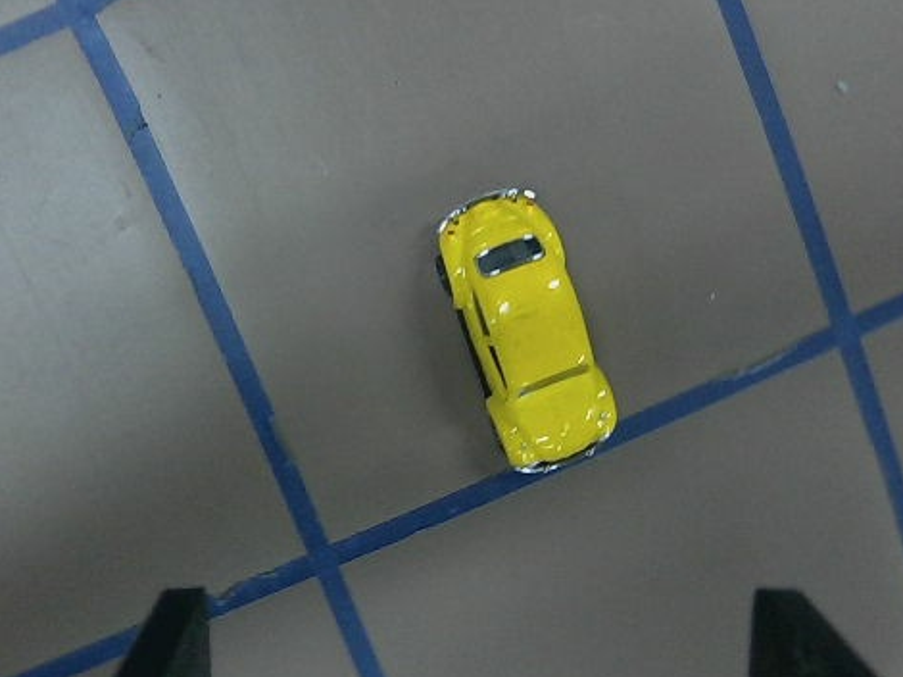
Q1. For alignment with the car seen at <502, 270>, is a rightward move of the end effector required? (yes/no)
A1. Yes.

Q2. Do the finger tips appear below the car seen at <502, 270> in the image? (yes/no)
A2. Yes.

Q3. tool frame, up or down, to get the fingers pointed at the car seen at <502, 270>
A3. Up.

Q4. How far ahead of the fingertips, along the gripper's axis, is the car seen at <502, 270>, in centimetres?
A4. 17.6 cm.

